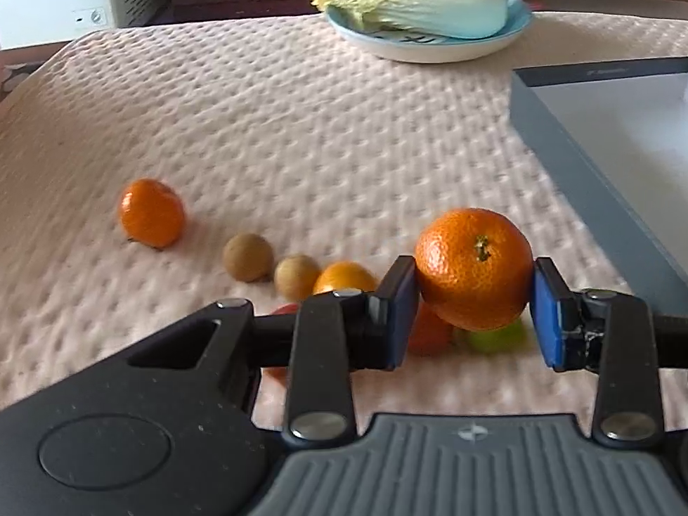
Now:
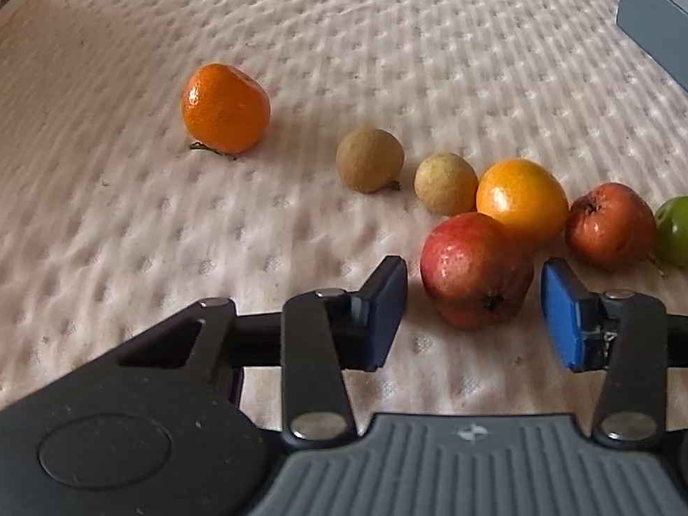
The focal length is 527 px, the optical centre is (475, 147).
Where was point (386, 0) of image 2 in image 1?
[305, 109]
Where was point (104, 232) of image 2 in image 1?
[65, 301]
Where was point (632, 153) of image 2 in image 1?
hidden
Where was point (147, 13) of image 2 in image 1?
[113, 118]
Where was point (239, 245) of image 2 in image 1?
[151, 318]
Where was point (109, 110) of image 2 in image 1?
[76, 206]
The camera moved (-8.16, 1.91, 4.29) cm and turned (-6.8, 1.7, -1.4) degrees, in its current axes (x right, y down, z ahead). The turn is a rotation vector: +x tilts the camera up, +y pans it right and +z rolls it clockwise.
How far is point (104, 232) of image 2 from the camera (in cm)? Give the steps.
Match in image 1: (65, 301)
Lens distortion: too large to triangulate
Estimated depth ≈ 16.6 cm
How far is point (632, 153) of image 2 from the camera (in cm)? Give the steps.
Match in image 1: hidden, so can't triangulate
Estimated depth ≈ 24.1 cm
